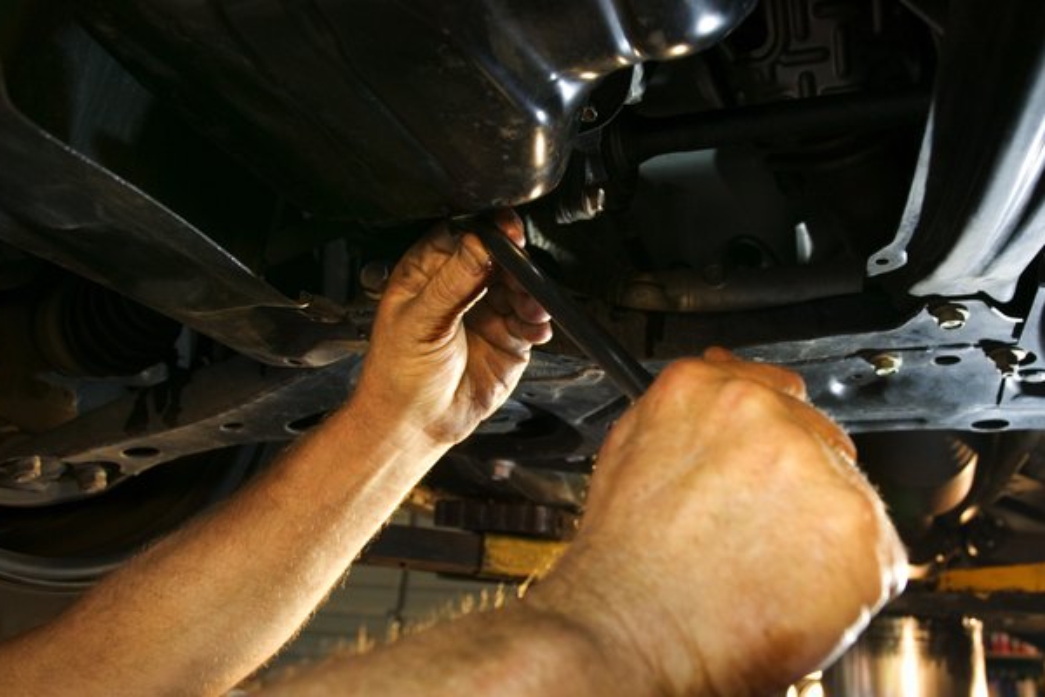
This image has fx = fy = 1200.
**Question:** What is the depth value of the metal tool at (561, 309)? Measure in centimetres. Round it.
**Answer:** It's 64 centimetres away.

